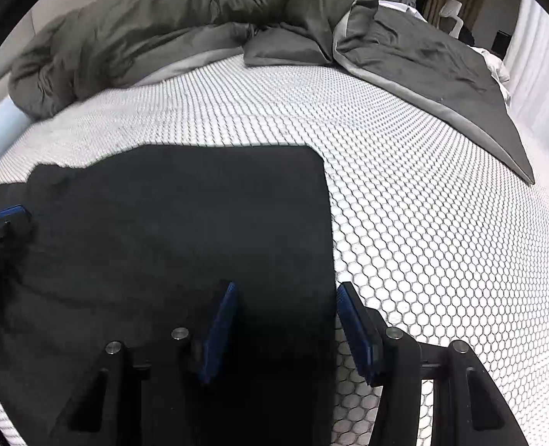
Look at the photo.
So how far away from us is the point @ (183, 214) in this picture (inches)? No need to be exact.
6
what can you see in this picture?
dark fabric lies on a pale speckled surface, with black gripper parts showing near the edges of the view.
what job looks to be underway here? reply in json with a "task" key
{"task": "handling or folding dark cloth"}
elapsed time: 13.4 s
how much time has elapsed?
13.4 s
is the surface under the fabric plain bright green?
no, it's white with small dark specks
